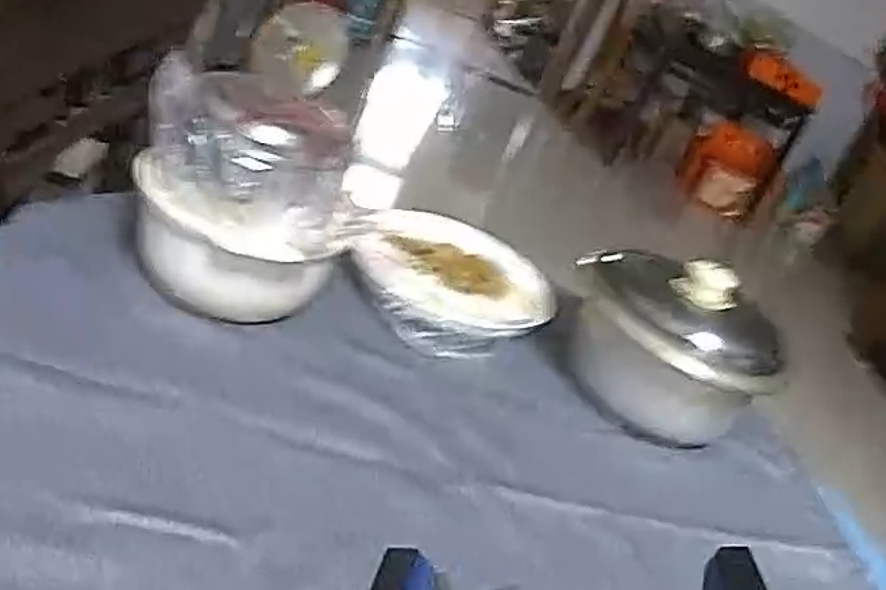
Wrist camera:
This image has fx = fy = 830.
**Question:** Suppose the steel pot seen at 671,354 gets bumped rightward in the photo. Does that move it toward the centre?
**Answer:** No.

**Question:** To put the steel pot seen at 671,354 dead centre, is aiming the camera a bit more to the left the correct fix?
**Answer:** No.

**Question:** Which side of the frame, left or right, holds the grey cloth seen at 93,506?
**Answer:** Left.

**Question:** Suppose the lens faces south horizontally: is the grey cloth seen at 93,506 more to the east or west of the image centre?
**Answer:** East.

